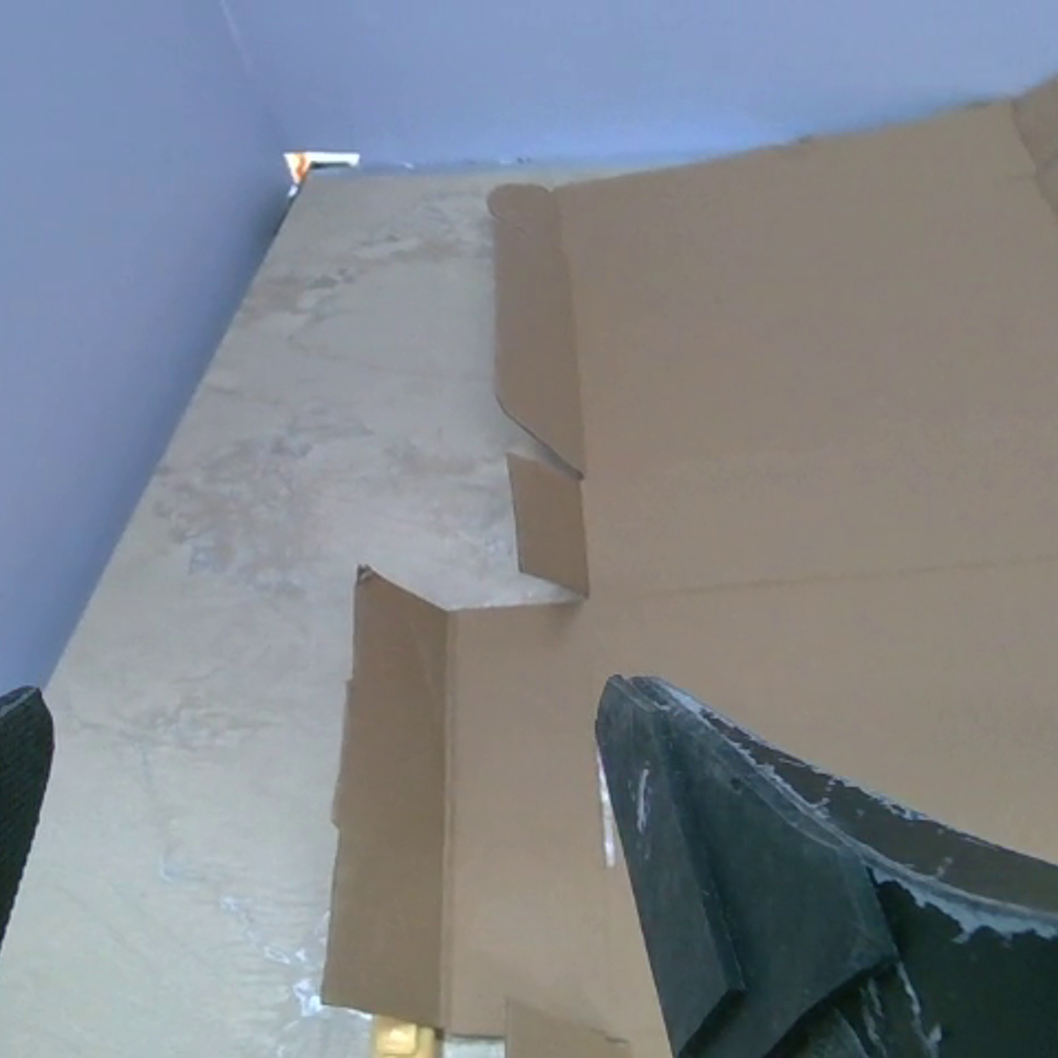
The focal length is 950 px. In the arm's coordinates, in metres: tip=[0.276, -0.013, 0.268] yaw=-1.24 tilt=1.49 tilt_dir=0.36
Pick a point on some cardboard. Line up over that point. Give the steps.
Cardboard: at (893, 505)
Where the gripper would land: (547, 1003)
Offset right in the picture ≈ 0.173 m
Offset up in the picture ≈ 0.191 m
Picture right, in the arm's axes = (cos(yaw), sin(yaw)) = (cos(-1.24), sin(-1.24)) = (0.325, -0.946)
Picture up, in the arm's axes = (-sin(yaw), cos(yaw)) = (0.946, 0.325)
Move = offset right * picture right + offset up * picture up = 0.173 * (0.325, -0.946) + 0.191 * (0.946, 0.325) = (0.237, -0.102) m
Goal = tip + move = (0.276, -0.013) + (0.237, -0.102) = (0.513, -0.115) m
Length of the move = sqrt(0.237^2 + (-0.102)^2) = 0.258 m
Already lined up (within 0.02 m)? 0.258 >= 0.02, so no
